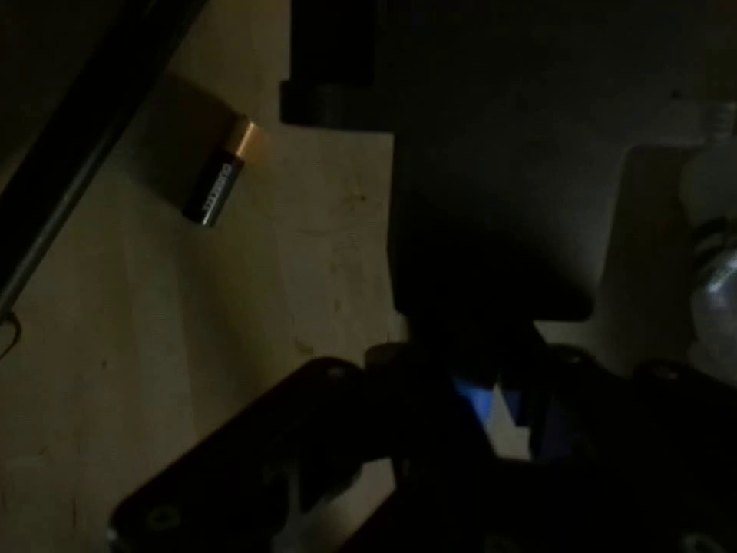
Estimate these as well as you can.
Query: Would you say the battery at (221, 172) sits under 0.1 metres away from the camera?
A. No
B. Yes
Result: A. No
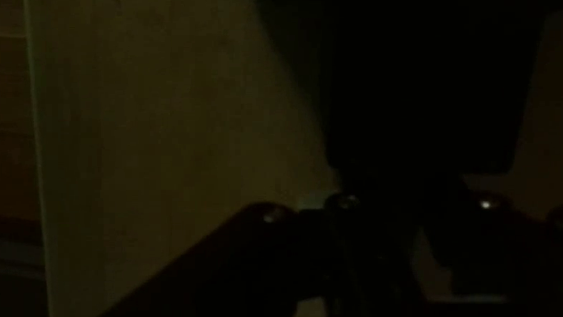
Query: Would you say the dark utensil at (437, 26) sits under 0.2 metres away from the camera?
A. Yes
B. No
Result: A. Yes
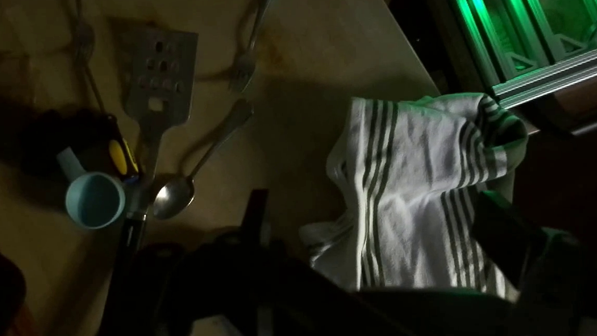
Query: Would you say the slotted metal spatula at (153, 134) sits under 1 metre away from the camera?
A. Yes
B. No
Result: A. Yes
